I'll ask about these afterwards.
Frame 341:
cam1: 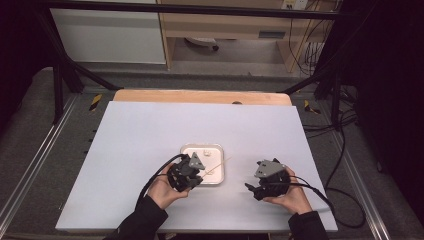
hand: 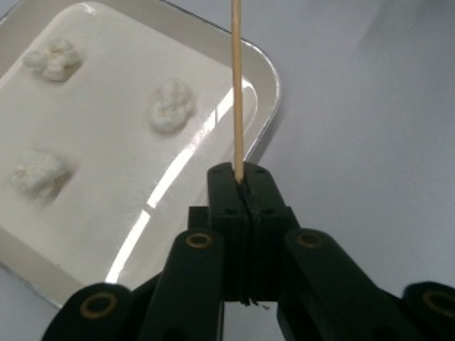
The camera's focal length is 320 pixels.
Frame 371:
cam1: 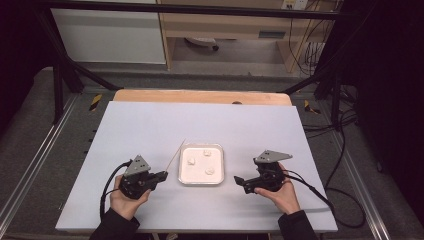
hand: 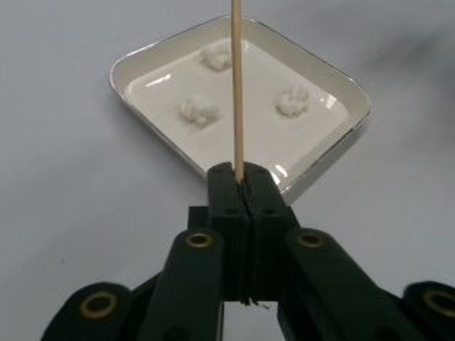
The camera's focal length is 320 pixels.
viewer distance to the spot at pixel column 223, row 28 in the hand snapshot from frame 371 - 0.281 metres
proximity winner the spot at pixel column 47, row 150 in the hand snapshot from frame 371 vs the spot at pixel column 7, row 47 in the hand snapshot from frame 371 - the spot at pixel column 47, row 150 in the hand snapshot from frame 371
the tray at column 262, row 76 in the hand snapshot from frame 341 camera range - 0.168 metres
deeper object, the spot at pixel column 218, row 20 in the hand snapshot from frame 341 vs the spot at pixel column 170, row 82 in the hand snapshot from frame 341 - the spot at pixel column 218, row 20 in the hand snapshot from frame 341
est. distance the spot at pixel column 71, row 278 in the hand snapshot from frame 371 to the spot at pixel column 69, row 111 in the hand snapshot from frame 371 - 0.117 metres
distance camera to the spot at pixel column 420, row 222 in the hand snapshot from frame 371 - 0.206 metres
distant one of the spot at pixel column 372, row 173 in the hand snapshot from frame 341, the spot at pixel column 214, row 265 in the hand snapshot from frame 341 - the spot at pixel column 372, row 173 in the hand snapshot from frame 341
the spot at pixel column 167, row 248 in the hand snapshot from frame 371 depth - 0.169 metres
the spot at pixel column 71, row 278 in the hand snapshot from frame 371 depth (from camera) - 0.151 metres
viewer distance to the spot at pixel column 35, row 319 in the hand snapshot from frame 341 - 0.139 metres
